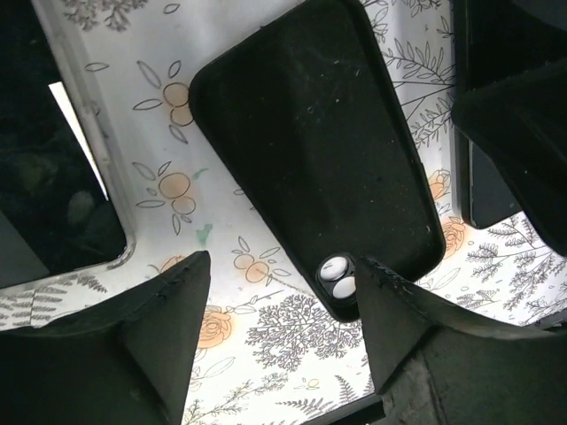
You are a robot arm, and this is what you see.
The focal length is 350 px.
The black phone case at <298, 110> sits 6.4 centimetres from the gripper's fingertips.
